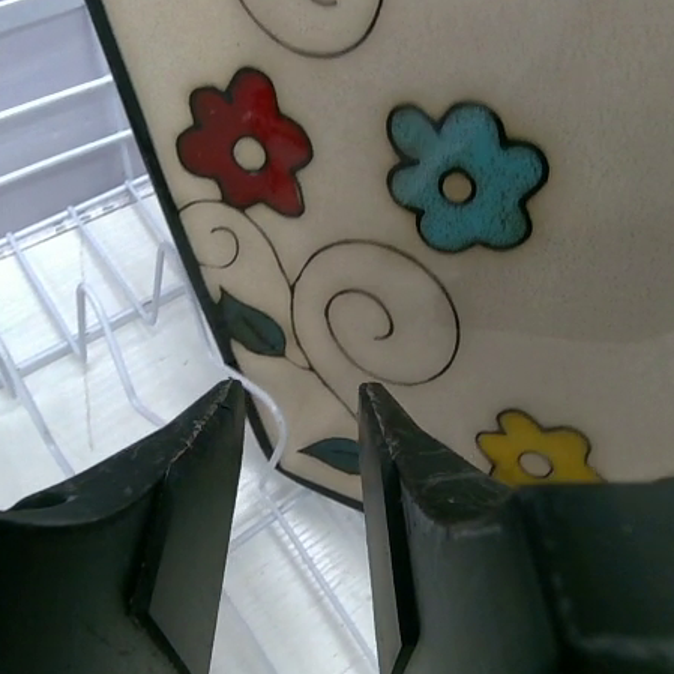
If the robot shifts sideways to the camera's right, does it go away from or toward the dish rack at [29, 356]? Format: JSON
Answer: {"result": "away from"}
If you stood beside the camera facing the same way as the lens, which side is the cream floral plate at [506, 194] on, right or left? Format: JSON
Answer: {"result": "right"}
